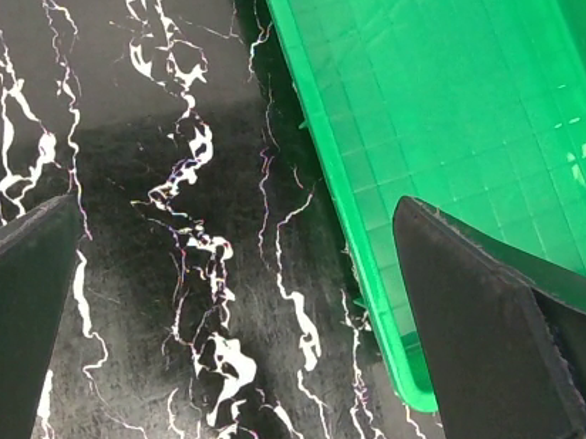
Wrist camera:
| TCP advance needed to reach the green tray at <448, 77> | 22.1 cm |
| the green tray at <448, 77> lateral offset from the jaws | 15.8 cm to the right |
